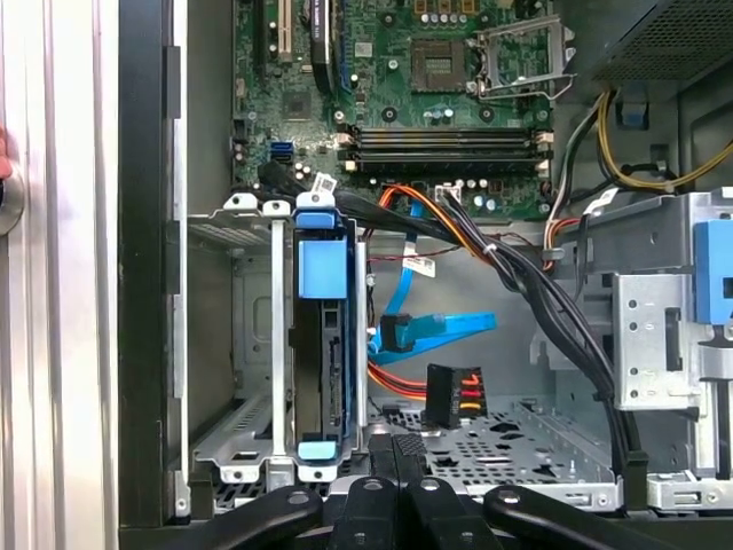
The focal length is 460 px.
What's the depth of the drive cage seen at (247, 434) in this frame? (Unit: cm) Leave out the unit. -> 24.1
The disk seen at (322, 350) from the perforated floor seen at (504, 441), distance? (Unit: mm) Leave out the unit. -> 148
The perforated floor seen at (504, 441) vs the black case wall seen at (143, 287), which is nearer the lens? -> black case wall
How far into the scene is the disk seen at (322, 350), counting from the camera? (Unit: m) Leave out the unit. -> 0.210
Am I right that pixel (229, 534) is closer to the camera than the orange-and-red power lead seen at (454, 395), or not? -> Yep.
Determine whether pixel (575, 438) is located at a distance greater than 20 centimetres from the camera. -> Yep.
